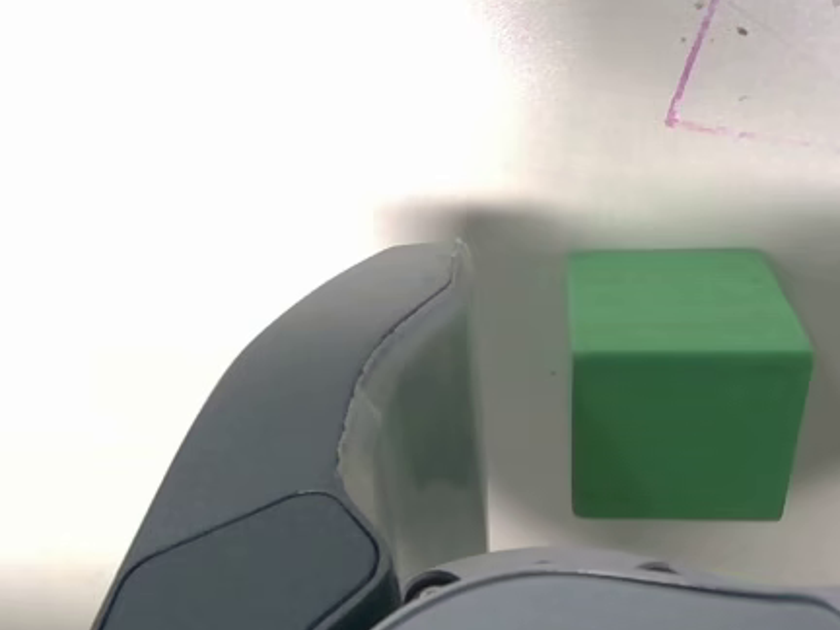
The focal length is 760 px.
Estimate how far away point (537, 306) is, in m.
0.170
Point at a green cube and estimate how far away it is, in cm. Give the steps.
Position in the image: (689, 343)
Edge pixels: (572, 385), (807, 385)
Apparent size = 807 - 572 = 235 px
True size ≈ 3.8 cm
Depth = focal length · true size / apparent size = 760 · 3.8 / 235 = 12.3 cm
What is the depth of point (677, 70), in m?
0.141
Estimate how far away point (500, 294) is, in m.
0.169
